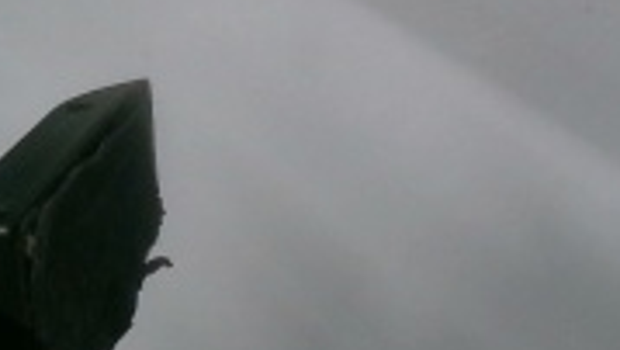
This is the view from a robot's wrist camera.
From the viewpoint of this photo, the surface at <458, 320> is eighteen centimetres away.
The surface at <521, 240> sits nineteen centimetres from the camera.
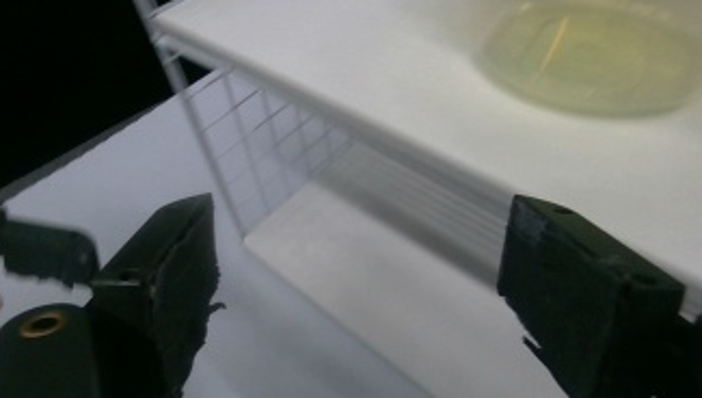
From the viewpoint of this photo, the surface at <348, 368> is thirty-one centimetres away.
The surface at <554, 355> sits eight centimetres from the camera.
